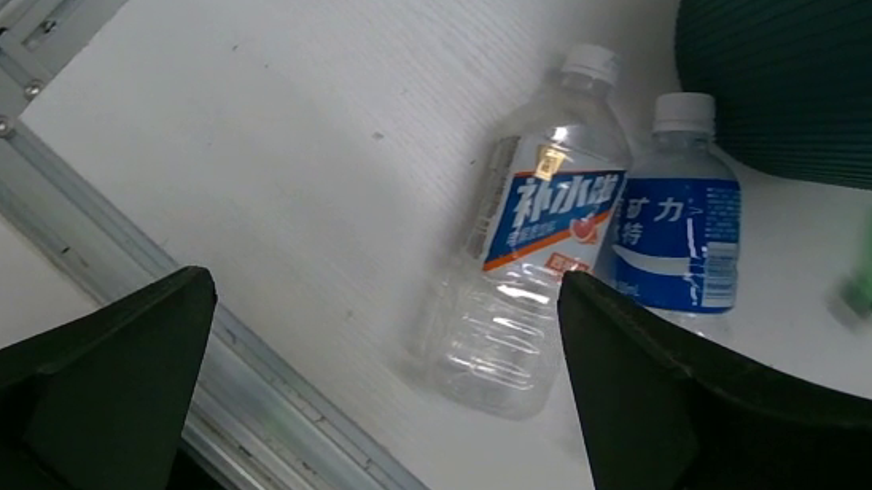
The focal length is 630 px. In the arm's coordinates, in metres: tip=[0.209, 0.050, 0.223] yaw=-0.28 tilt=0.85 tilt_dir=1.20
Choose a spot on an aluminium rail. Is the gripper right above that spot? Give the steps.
Aluminium rail: pixel (99, 247)
Where the gripper would land: (361, 228)
Error right in the image: about -0.155 m
Error up in the image: about -0.011 m
Image right, in the arm's axes = (cos(yaw), sin(yaw)) = (cos(-0.28), sin(-0.28)) = (0.961, -0.276)
Image up, in the arm's axes = (-sin(yaw), cos(yaw)) = (0.276, 0.961)
Move = error right * image right + error up * image up = -0.155 * (0.961, -0.276) + (-0.011) * (0.276, 0.961) = (-0.152, 0.032) m
Target = tip + move = (0.209, 0.050) + (-0.152, 0.032) = (0.057, 0.082) m
Length of the move = sqrt((-0.152)^2 + 0.032^2) = 0.155 m
Lined up (within 0.02 m)? 0.155 >= 0.02, so no
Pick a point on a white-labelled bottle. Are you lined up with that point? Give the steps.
White-labelled bottle: pixel (537, 231)
Where the gripper would land: (361, 228)
Error right in the image: about 0.084 m
Error up in the image: about 0.002 m
Image right, in the arm's axes = (cos(yaw), sin(yaw)) = (cos(-0.28), sin(-0.28)) = (0.961, -0.276)
Image up, in the arm's axes = (-sin(yaw), cos(yaw)) = (0.276, 0.961)
Move = error right * image right + error up * image up = 0.084 * (0.961, -0.276) + 0.002 * (0.276, 0.961) = (0.081, -0.021) m
Target = tip + move = (0.209, 0.050) + (0.081, -0.021) = (0.290, 0.029) m
Length of the move = sqrt(0.081^2 + (-0.021)^2) = 0.084 m
Lined up (within 0.02 m)? 0.084 >= 0.02, so no
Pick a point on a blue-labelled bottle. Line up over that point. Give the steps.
Blue-labelled bottle: pixel (680, 239)
Where the gripper would land: (361, 228)
Error right in the image: about 0.160 m
Error up in the image: about -0.002 m
Image right, in the arm's axes = (cos(yaw), sin(yaw)) = (cos(-0.28), sin(-0.28)) = (0.961, -0.276)
Image up, in the arm's axes = (-sin(yaw), cos(yaw)) = (0.276, 0.961)
Move = error right * image right + error up * image up = 0.160 * (0.961, -0.276) + (-0.002) * (0.276, 0.961) = (0.153, -0.046) m
Target = tip + move = (0.209, 0.050) + (0.153, -0.046) = (0.362, 0.004) m
Length of the move = sqrt(0.153^2 + (-0.046)^2) = 0.160 m
Lined up before moving (within 0.02 m)? 0.160 >= 0.02, so no
